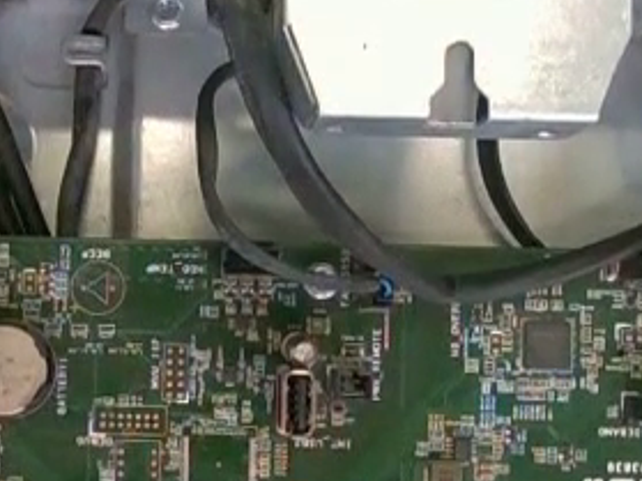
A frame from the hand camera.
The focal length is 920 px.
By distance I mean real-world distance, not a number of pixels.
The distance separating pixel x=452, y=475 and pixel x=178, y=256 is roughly 7.9 cm.
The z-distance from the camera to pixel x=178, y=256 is 20.6 cm.
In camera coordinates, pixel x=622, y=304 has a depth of 21.8 cm.
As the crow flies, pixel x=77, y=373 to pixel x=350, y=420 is 6.3 cm.
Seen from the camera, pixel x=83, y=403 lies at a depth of 19.9 cm.
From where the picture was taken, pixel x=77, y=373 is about 20.0 cm away.
